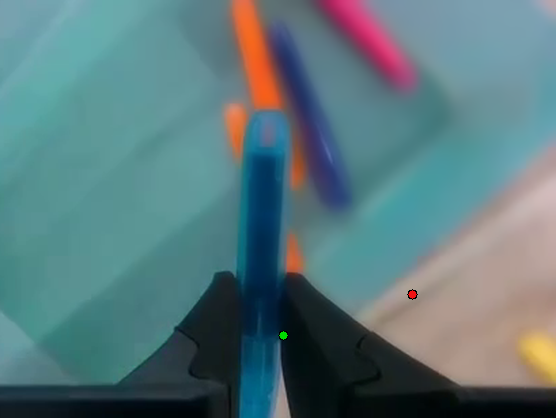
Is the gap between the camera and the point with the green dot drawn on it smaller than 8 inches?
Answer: Yes
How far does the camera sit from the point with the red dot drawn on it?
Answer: Approx. 9 inches
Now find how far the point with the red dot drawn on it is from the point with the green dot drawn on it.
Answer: Approx. 5 inches
